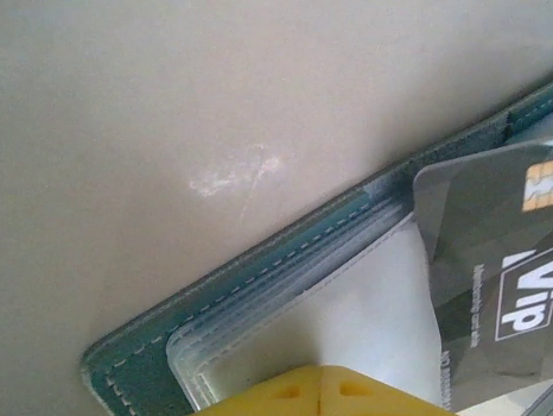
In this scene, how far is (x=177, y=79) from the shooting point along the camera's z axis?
0.063m

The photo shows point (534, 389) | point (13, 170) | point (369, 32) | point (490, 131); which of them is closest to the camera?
point (13, 170)

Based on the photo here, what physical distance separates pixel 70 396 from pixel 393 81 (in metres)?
0.075

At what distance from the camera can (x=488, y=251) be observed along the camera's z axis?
9.4cm

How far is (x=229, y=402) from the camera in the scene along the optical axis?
76mm

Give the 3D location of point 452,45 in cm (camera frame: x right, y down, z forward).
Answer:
(3.5, -3.2, 9.1)

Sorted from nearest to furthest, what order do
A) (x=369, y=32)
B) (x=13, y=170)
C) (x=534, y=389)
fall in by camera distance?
(x=13, y=170) → (x=369, y=32) → (x=534, y=389)

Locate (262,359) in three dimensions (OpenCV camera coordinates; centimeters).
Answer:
(-0.2, 2.6, 8.1)

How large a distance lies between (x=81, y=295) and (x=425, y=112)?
0.071m

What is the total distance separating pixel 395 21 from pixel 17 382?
8.1cm

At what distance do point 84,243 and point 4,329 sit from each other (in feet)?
0.049

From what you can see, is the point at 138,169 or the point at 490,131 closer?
the point at 138,169

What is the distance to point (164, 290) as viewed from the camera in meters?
0.075

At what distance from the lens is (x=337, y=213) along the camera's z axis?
3.43 inches

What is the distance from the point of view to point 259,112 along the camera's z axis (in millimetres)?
72

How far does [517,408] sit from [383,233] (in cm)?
20.2

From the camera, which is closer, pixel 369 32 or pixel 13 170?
pixel 13 170

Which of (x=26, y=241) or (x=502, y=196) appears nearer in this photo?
(x=26, y=241)

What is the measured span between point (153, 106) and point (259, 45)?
0.018 meters

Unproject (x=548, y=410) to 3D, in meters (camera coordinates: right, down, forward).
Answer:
(0.170, 0.126, 0.275)

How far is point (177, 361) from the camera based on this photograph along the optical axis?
0.249 ft

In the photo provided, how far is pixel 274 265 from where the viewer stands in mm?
83

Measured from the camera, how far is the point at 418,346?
0.111m
